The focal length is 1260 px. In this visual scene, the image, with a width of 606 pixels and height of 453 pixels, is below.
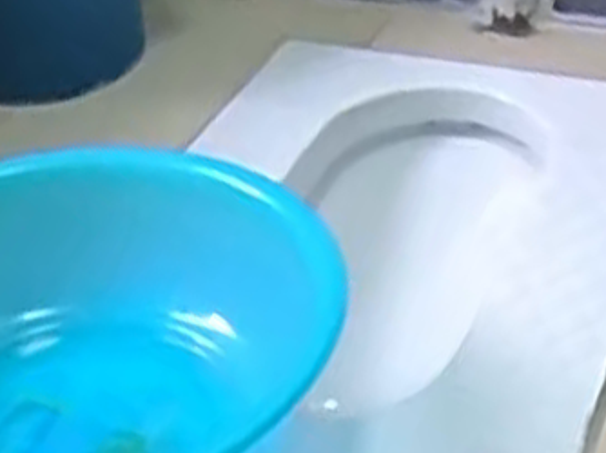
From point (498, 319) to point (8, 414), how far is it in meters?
0.34

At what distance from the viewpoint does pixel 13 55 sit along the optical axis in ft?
3.95

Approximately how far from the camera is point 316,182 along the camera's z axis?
1310 mm

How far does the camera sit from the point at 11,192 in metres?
0.84

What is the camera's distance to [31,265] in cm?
85.7

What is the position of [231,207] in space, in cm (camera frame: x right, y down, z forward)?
(-4.9, -1.3, 86.1)

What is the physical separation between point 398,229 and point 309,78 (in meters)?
0.18

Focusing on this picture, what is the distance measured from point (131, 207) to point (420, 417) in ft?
0.78

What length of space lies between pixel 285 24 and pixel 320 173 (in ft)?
0.67

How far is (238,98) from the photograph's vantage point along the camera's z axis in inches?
48.27

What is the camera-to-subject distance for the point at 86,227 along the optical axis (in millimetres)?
864

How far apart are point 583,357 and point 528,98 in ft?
1.19

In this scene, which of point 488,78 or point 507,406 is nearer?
point 507,406

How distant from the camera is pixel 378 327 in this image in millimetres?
1319

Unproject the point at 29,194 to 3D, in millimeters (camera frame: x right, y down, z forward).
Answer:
(-181, -21, 839)

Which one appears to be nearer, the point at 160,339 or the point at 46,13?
the point at 160,339

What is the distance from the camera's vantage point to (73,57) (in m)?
1.19

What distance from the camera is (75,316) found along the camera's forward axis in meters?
0.90

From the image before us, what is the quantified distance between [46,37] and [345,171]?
0.33 meters

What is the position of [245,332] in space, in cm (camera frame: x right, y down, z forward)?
(-3.9, 7.3, 87.2)

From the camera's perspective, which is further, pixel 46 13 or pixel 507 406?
pixel 46 13
